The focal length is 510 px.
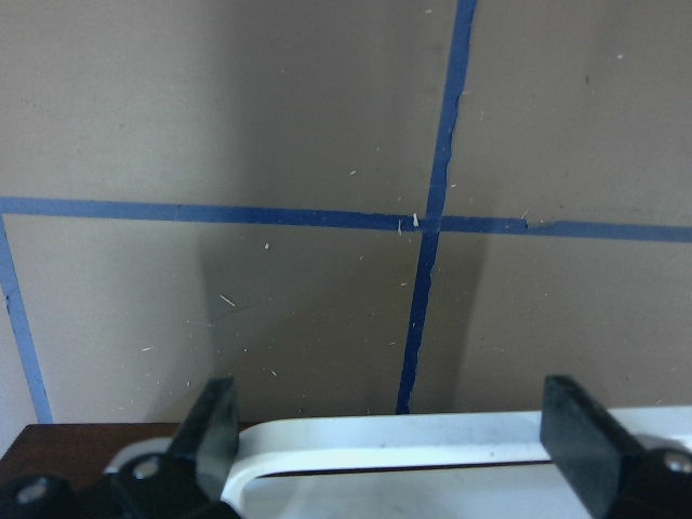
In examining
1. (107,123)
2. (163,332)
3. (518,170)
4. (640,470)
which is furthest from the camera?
(163,332)

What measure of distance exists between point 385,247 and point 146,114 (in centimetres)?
14.4

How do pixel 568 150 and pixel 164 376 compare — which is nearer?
pixel 568 150

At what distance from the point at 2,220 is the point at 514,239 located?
0.28 meters

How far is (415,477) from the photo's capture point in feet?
0.65

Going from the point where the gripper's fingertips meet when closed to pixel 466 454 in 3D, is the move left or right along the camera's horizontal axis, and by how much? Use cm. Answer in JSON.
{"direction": "right", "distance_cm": 2.2}

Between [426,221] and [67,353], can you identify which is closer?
[426,221]

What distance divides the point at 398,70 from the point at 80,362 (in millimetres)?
259

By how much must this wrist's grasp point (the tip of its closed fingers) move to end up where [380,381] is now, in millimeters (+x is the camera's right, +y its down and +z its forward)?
(5, 43, 176)

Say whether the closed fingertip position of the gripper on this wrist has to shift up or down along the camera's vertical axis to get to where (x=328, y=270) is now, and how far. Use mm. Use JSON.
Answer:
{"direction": "up", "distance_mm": 31}

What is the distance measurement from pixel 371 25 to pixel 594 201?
15.6 cm

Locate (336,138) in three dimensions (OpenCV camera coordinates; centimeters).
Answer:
(-0.9, -6.2, 26.2)

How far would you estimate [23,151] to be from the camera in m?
0.26

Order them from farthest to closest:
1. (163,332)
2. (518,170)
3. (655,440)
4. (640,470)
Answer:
(163,332)
(518,170)
(655,440)
(640,470)

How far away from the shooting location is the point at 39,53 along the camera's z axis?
9.35 inches

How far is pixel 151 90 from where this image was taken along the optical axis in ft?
0.81

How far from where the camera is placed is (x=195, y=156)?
0.862 ft

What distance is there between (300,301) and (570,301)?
6.58 inches

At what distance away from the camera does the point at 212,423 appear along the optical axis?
0.12 m

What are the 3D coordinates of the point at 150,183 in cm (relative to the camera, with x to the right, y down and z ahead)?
(-10.8, -4.0, 26.8)

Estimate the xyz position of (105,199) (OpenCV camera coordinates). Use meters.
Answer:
(-0.134, -0.032, 0.271)

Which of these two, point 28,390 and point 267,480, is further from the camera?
point 28,390

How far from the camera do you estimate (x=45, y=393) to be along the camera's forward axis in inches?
12.87

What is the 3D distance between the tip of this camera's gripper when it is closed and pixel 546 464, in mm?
90

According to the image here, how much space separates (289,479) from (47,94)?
21.3cm

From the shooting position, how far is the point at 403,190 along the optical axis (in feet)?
0.91

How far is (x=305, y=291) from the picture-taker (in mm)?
302
